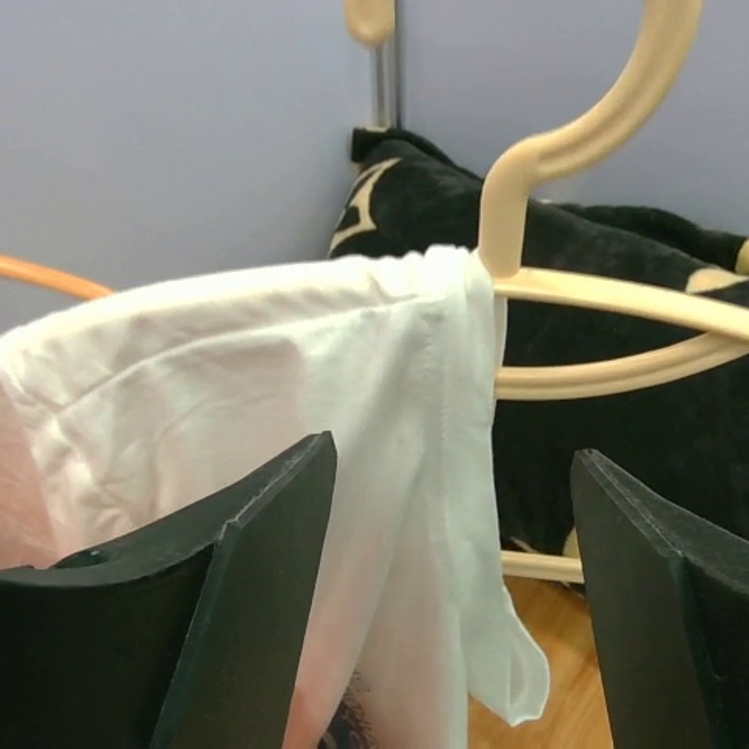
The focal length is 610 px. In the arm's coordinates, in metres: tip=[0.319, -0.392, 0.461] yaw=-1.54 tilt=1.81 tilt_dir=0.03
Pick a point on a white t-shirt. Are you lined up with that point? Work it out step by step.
White t-shirt: at (127, 404)
Where the gripper would land if it went straight down: (449, 541)
Gap right in the picture ≈ -0.089 m
Gap up in the picture ≈ 0.020 m
Picture right, in the arm's axes = (cos(yaw), sin(yaw)) = (cos(-1.54), sin(-1.54)) = (0.031, -1.000)
Picture up, in the arm's axes = (-sin(yaw), cos(yaw)) = (1.000, 0.031)
Move = gap right × picture right + gap up × picture up = -0.089 × (0.031, -1.000) + 0.020 × (1.000, 0.031) = (0.017, 0.090) m
Goal = tip + move = (0.319, -0.392) + (0.017, 0.090) = (0.336, -0.302) m
Length of the move = √(0.017² + 0.090²) = 0.092 m
Lined up (within 0.02 m)? 0.092 ≥ 0.02, so no
